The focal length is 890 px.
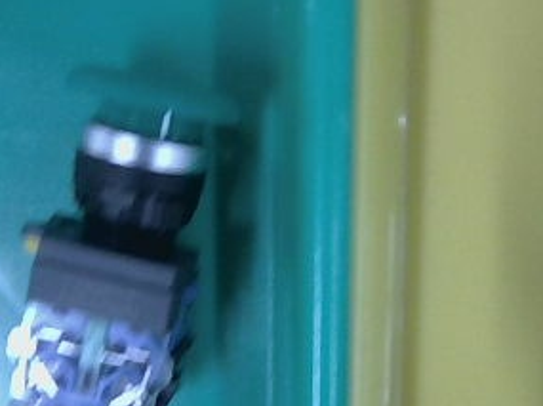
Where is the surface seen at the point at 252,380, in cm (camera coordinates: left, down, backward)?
(0.5, 4.6, -23.0)

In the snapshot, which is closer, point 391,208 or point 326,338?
point 326,338

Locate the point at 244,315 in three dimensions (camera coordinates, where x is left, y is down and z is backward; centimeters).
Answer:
(0.7, 2.9, -23.0)

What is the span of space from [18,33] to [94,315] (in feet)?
0.252

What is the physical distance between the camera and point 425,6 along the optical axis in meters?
0.226

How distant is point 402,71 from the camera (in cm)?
22.5

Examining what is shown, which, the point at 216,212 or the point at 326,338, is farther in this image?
the point at 216,212

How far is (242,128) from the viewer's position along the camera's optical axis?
8.95 inches

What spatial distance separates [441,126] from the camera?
0.745ft

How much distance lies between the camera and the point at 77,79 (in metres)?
0.229

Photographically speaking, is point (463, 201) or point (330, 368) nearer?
point (330, 368)

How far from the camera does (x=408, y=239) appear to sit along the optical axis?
0.752ft

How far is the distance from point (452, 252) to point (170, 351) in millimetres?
77

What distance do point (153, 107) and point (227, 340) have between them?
0.066 meters

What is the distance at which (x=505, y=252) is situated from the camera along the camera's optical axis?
228mm

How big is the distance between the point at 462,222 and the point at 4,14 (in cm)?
12.6

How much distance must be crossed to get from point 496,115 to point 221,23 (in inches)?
2.87

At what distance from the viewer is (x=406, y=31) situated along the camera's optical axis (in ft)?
0.739

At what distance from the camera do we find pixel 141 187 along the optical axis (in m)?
0.201

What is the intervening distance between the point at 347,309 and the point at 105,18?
0.095m

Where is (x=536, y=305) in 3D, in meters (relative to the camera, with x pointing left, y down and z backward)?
(-0.070, 0.027, -0.228)
